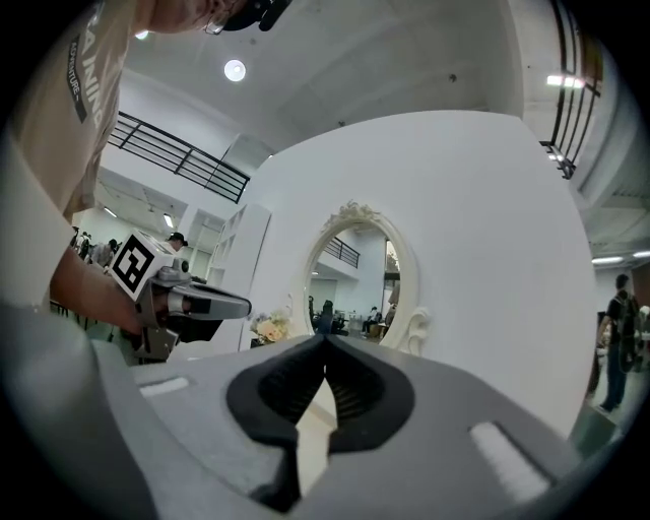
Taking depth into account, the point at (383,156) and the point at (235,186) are 3.64 metres apart.
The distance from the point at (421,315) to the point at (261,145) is 5.35 metres.
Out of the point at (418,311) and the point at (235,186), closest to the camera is the point at (418,311).
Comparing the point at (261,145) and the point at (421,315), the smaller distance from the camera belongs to the point at (421,315).
